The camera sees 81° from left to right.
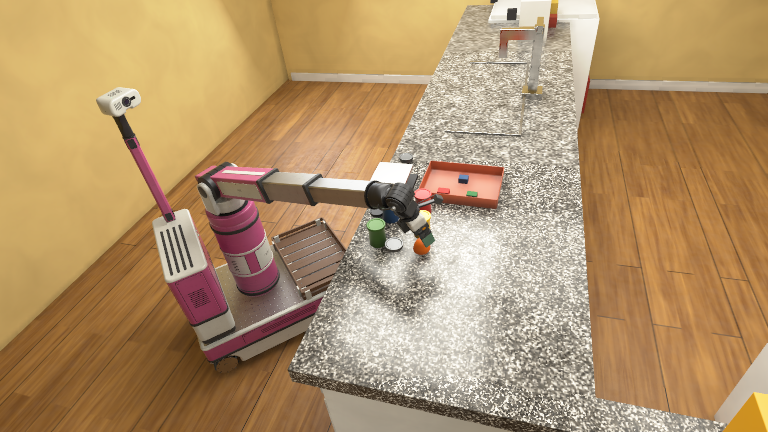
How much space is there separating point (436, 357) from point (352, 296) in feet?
1.097

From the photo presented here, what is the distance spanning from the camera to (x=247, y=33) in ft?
14.698

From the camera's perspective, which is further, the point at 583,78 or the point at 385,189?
the point at 583,78

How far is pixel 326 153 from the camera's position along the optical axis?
3929 mm

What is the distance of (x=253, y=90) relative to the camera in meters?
4.681

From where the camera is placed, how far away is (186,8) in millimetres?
3662

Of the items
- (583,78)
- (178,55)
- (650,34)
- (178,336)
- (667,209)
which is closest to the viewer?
(178,336)

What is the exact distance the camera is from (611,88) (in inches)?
171.58

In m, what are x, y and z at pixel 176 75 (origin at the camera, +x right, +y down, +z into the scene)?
(-1.660, -1.124, 3.635)

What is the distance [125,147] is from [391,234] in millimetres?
2531

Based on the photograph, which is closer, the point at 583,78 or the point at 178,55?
the point at 583,78

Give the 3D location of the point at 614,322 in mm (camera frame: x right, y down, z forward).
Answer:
(1186, 548, 2339)

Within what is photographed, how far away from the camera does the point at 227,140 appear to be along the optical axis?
4.286m

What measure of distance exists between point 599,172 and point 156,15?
11.425 ft

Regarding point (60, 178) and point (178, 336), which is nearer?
point (178, 336)

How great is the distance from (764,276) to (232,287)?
113.68 inches

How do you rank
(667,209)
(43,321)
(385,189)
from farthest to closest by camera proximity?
(667,209), (43,321), (385,189)

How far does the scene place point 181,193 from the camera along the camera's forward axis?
3655 mm

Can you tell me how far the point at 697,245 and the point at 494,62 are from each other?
1625 mm

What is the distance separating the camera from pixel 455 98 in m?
2.423

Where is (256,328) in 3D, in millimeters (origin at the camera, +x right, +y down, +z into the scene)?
(-628, 554, 2238)

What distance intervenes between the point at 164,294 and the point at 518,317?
230.1 cm

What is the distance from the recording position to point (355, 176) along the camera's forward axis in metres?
3.610
